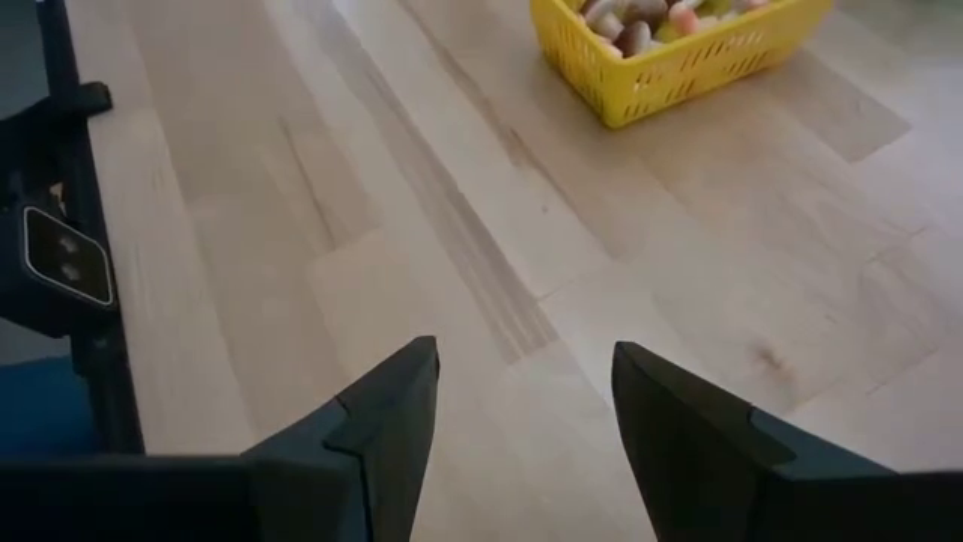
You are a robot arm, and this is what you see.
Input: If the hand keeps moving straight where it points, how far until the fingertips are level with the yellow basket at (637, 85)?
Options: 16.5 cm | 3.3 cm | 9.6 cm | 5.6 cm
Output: 16.5 cm
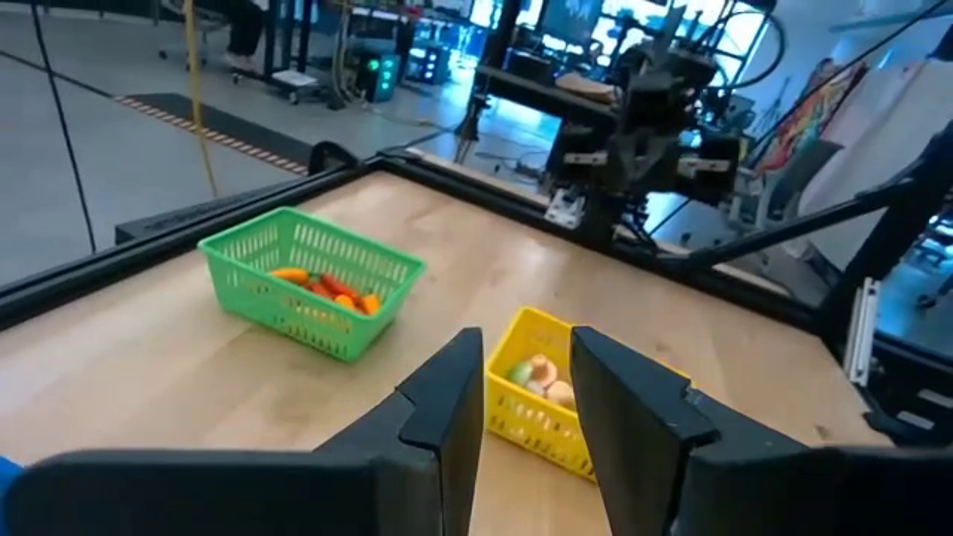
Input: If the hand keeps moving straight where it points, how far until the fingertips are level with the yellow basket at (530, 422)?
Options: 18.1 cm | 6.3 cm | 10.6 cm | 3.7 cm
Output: 18.1 cm
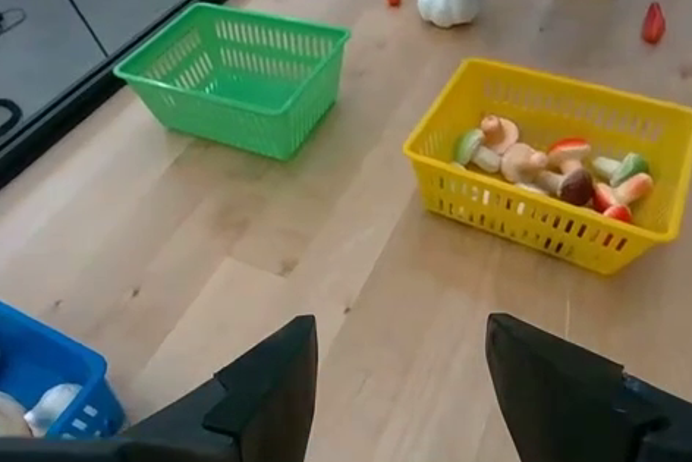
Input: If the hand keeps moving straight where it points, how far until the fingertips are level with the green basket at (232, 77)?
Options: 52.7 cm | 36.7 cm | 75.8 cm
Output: 36.7 cm
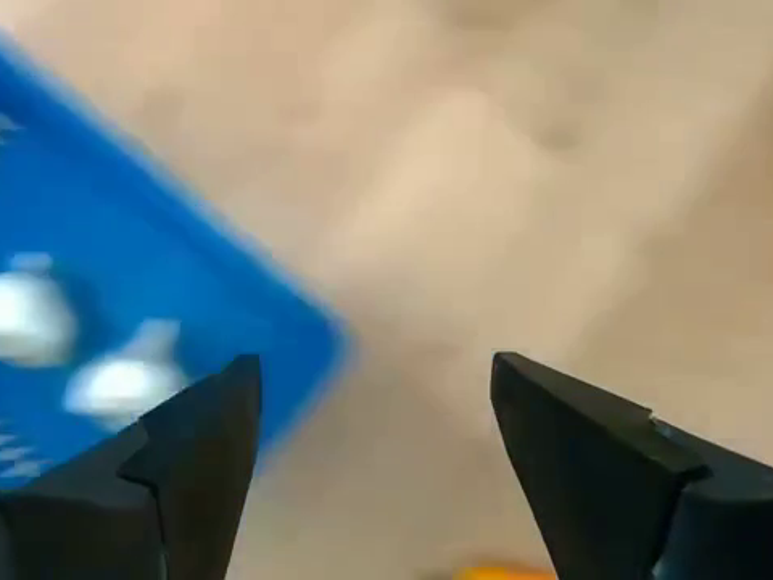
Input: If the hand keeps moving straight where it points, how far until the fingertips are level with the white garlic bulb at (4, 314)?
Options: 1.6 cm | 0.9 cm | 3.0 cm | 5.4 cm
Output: 5.4 cm
